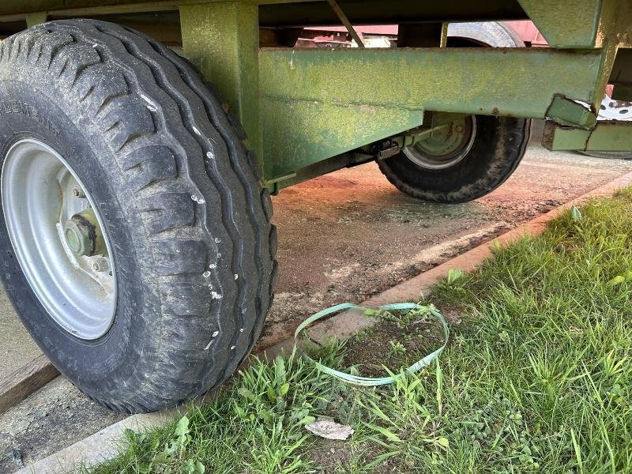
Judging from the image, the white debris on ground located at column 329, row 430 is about 0.1 m long.
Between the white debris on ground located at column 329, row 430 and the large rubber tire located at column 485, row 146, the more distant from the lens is the large rubber tire.
